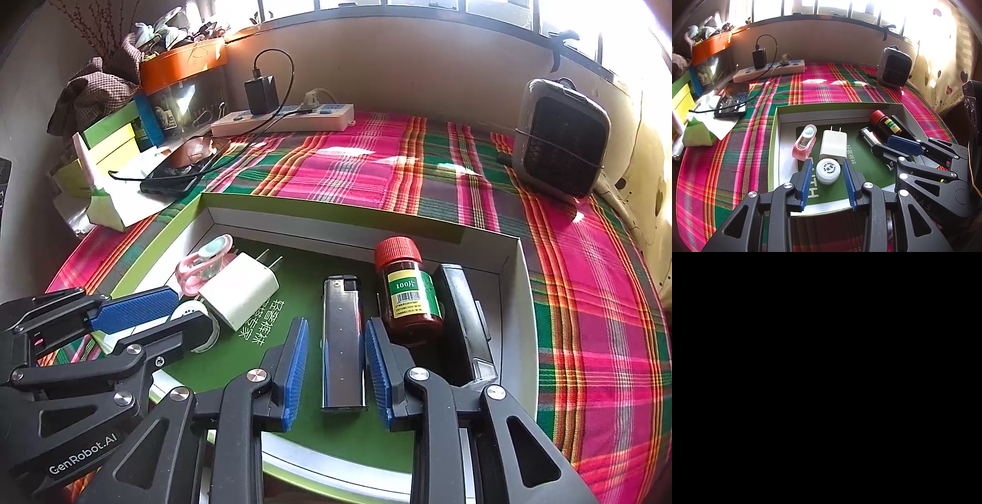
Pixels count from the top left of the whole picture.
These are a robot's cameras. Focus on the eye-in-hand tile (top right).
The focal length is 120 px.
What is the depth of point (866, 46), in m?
0.411
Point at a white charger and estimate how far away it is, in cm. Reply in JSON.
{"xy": [833, 144], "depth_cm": 14.6}
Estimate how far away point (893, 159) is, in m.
0.113
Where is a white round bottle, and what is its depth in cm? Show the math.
Location: (828, 171)
Endpoints: (816, 170), (840, 172)
Size in pixels = sqrt((840 - 816)**2 + (172 - 170)**2) = 24 px
Physical size ~ 2.6 cm
Distance = focal length * physical size / size in pixels = 120 * 2.6 / 24 = 13.0 cm
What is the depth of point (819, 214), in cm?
8.0
